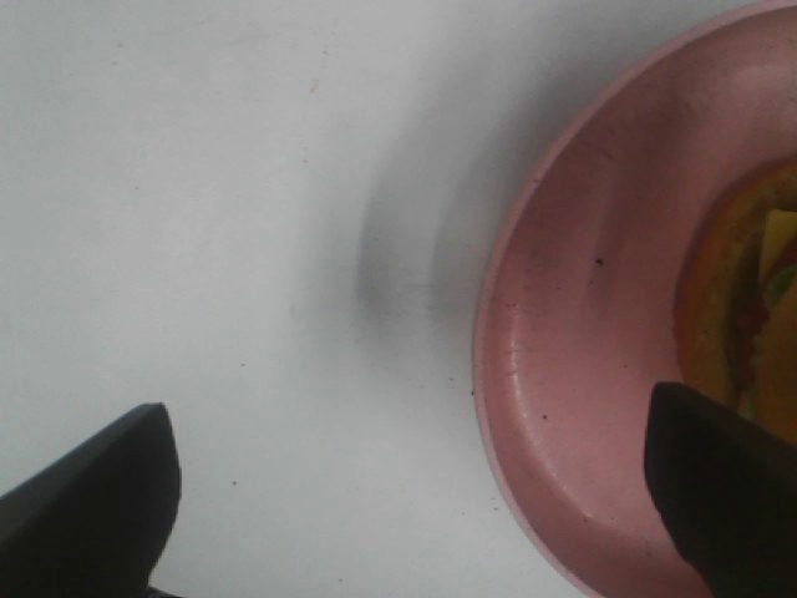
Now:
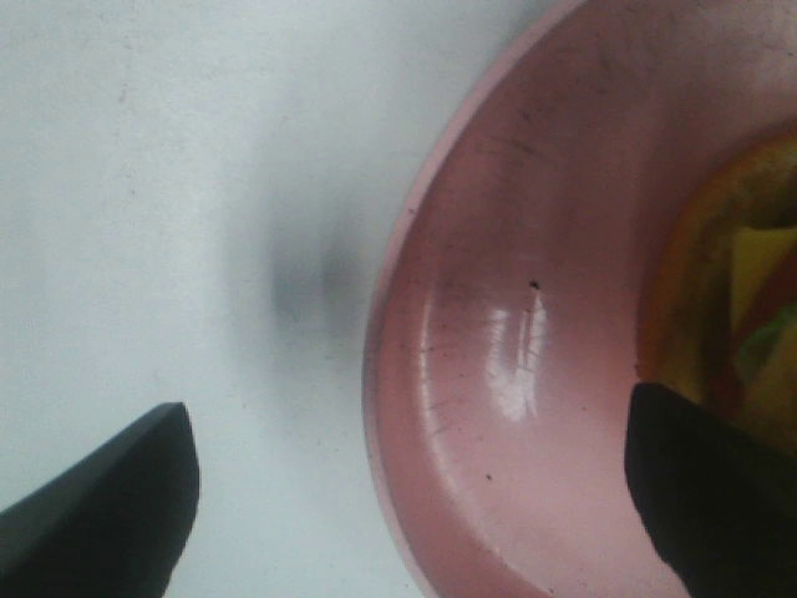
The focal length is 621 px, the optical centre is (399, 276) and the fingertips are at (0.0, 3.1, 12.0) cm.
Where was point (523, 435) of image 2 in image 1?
[575, 384]
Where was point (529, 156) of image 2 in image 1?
[609, 161]
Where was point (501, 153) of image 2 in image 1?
[590, 157]
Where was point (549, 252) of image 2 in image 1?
[614, 237]
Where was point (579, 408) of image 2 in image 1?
[621, 365]
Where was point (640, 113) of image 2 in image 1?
[694, 138]
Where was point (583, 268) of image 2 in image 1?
[641, 255]
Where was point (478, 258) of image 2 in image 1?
[561, 237]
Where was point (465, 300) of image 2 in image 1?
[545, 269]
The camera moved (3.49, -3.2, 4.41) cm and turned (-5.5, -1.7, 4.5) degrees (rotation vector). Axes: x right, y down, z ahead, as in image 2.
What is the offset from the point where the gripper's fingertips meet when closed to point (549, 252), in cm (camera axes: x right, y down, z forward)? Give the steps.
Same point in image 1: (614, 237)
Lens distortion: small
With the camera's turn undone = (614, 237) rotated by (5.5, 1.7, -4.5) degrees = (631, 158)
Disparity in y = 158 − 252 = -94 px
Pixels from centre = 158 − 276 = -118 px
Depth = (focal length × move down − pixels from centre × move ahead) ÷ disparity = (621 × (-3.2) − (-118) × 4.41) ÷ (-94) = (-1987.2 − (-520.38)) ÷ (-94) = -1466.82 ÷ (-94) = 15.6 cm
Right of the camera = (x − centre x) × depth ÷ focal length = (549 − 399) × 15.6 ÷ 621 = 3.8 cm
Down from the camera = (y − centre y) × depth ÷ focal length = (252 − 276) × 15.6 ÷ 621 = -0.6 cm
From the fingertips = (right, down, depth) − fingertips = (3.8, -0.6, 15.6) − (0.0, 3.1, 12.0) = (3.8, -3.7, 3.6) cm
If I closed now, would that point be between the fingertips? no
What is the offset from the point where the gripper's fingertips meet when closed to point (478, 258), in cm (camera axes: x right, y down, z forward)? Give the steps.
Same point in image 1: (561, 237)
Lens distortion: small
With the camera's turn undone = (561, 237) rotated by (5.5, 1.7, -4.5) degrees = (577, 162)
Disparity in x = 577 − 478 = 99 px
Pixels from centre = 577 − 399 = 178 px
Depth = (focal length × move right − pixels from centre × move ahead) ÷ disparity = (621 × 3.49 − 178 × 4.41) ÷ 99 = (2167.29 − 784.98) ÷ 99 = 1382.31 ÷ 99 = 14.0 cm
Right of the camera = (x − centre x) × depth ÷ focal length = (478 − 399) × 14.0 ÷ 621 = 1.8 cm
Down from the camera = (y − centre y) × depth ÷ focal length = (258 − 276) × 14.0 ÷ 621 = -0.4 cm
From the fingertips = (right, down, depth) − fingertips = (1.8, -0.4, 14.0) − (0.0, 3.1, 12.0) = (1.8, -3.5, 2.0) cm
If I closed now, would that point be between the fingertips? no
